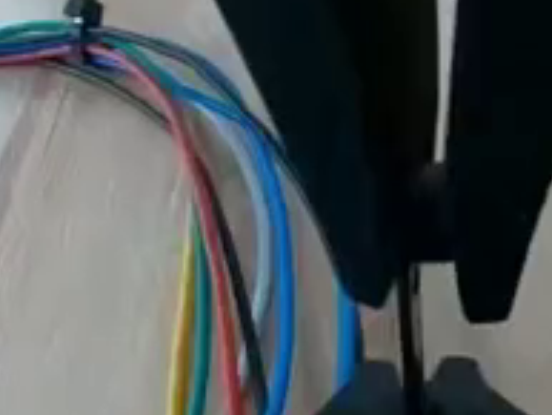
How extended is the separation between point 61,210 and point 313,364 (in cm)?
7.9

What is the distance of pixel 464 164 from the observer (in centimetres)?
6.8

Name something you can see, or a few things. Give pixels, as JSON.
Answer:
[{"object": "cables", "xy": [210, 267]}]

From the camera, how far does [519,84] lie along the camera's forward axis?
0.063 meters

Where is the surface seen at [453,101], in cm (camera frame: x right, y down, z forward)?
(1.3, -0.8, 6.6)

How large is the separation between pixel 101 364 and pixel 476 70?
0.125m

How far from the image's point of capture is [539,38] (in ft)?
0.197

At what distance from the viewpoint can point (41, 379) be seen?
6.89 inches

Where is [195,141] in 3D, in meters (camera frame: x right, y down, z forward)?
(-0.017, -0.015, 0.209)

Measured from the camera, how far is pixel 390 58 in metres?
0.070

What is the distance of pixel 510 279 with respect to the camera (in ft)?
0.245

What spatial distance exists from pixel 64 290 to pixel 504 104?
0.141 m

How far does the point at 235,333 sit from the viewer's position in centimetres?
16.7

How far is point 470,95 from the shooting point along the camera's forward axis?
6.4 cm

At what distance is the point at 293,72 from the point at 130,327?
0.385 feet
